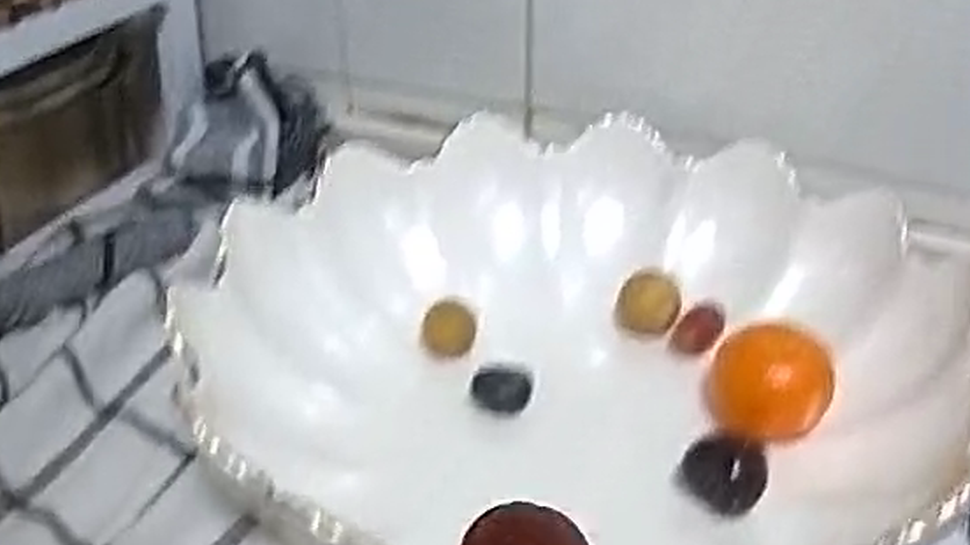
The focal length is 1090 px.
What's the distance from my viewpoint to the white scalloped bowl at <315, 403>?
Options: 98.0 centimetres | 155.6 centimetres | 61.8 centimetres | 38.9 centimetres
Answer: 38.9 centimetres
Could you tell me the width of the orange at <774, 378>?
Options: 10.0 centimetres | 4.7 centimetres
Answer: 4.7 centimetres
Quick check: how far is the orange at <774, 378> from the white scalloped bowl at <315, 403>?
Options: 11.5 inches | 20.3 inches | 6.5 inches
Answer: 6.5 inches
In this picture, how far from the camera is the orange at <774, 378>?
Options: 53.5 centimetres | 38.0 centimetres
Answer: 38.0 centimetres
